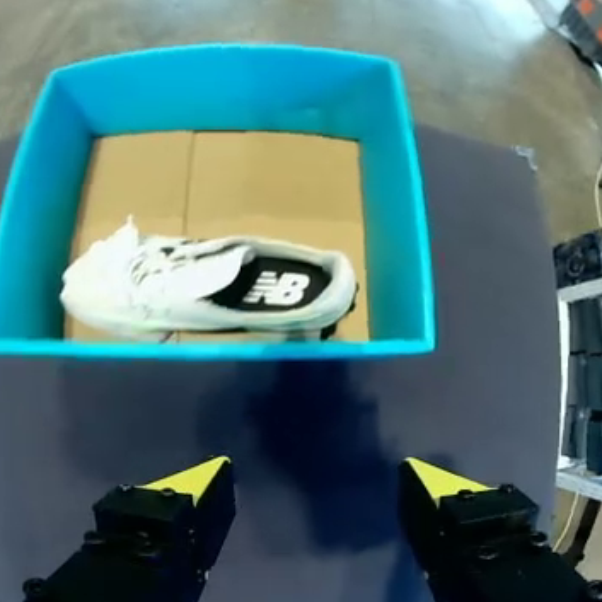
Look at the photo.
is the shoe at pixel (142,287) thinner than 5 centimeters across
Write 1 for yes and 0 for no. 0
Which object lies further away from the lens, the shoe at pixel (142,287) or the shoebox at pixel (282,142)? shoebox
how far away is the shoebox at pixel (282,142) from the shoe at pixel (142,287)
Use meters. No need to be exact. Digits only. 0.25
